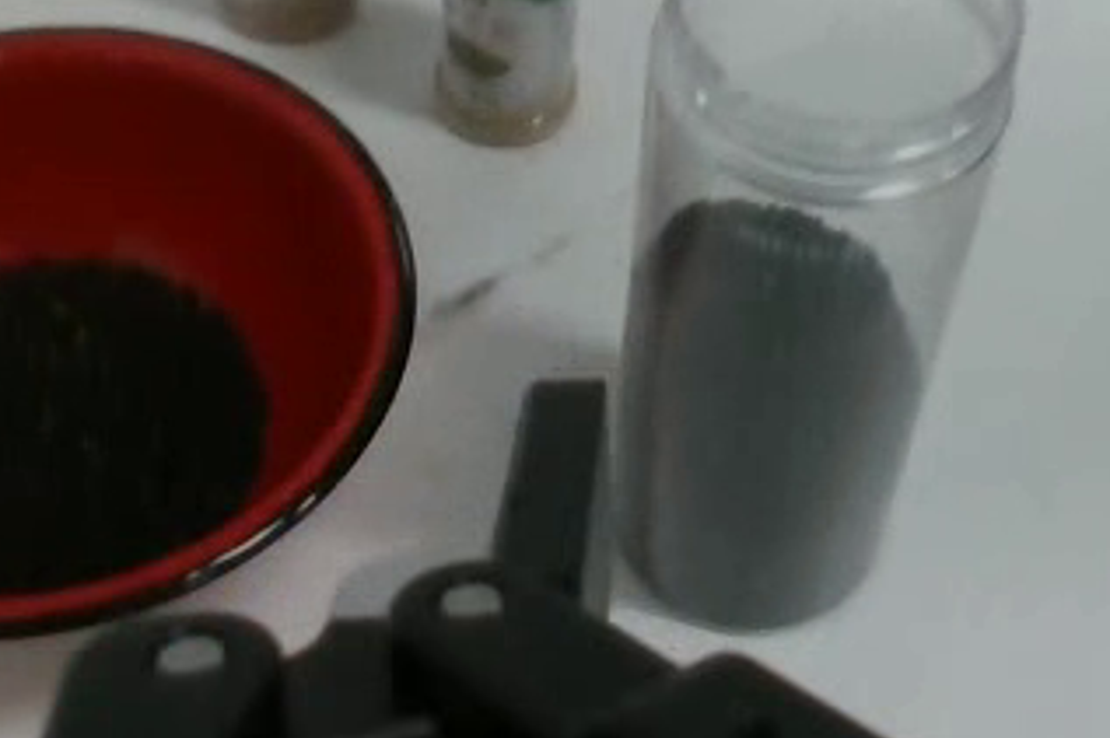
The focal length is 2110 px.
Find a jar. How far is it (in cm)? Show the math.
Location: (842, 19)
Opposite edges: (639, 228), (958, 273)
Size in the image = √((958 − 639)² + (273 − 228)²) = 322 px
Physical size ≈ 6.0 cm
Depth = focal length × physical size ÷ size in the image = 2110 × 6.0 ÷ 322 = 39.3 cm
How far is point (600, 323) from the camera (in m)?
0.531
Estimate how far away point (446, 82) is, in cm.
55.5
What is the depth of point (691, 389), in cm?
41.1
